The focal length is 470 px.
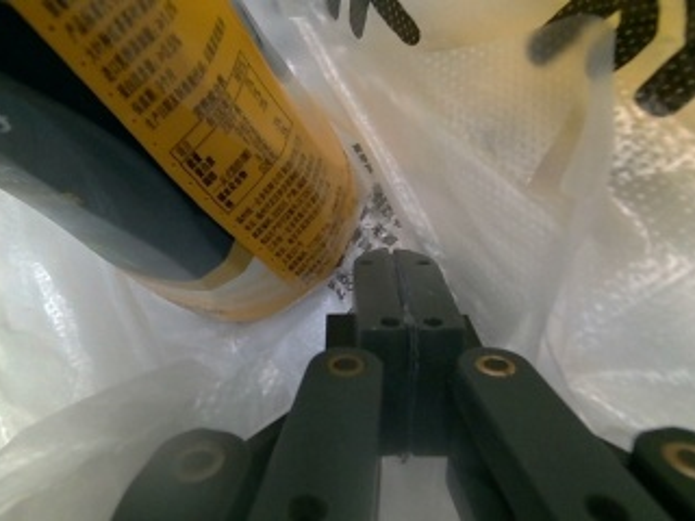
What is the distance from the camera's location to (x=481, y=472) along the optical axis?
2.57 inches

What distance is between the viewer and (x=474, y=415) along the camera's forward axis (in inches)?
2.51

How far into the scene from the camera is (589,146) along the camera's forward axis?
0.446 ft

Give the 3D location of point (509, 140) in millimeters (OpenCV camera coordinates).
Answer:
(51, -38, 149)

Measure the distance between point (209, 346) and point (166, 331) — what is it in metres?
0.018

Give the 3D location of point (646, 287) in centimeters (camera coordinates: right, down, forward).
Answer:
(7.3, 0.7, 11.5)

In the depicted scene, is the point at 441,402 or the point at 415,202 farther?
the point at 415,202

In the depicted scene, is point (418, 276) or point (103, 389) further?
point (103, 389)

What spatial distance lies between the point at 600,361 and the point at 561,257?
0.093ft

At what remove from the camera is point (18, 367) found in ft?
0.543

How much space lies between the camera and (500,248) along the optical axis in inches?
5.46

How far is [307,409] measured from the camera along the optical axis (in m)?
0.061

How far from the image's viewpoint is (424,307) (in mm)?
87

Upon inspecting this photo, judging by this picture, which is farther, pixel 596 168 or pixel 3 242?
pixel 3 242

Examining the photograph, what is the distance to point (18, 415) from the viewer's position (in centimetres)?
15.9

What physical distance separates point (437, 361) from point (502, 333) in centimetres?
5.6

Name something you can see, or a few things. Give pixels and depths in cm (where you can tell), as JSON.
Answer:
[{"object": "bag", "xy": [587, 248], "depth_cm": 12.5}, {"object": "bottle", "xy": [159, 153]}]

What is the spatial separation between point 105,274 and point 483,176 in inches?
5.34
